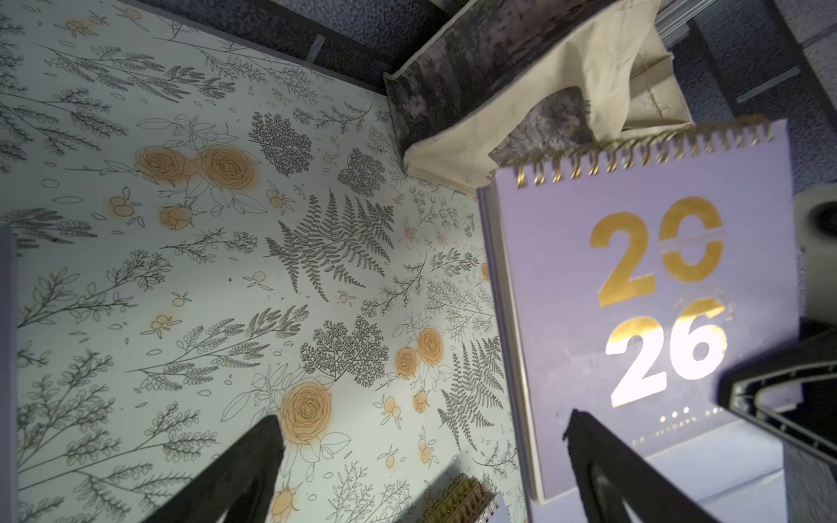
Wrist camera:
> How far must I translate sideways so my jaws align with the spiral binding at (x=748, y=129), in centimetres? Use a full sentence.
To line the gripper up with the spiral binding at (x=748, y=129), it needs to move 15.2 cm to the right.
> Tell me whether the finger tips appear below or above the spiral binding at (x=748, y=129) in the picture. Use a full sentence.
The finger tips appear below the spiral binding at (x=748, y=129) in the picture.
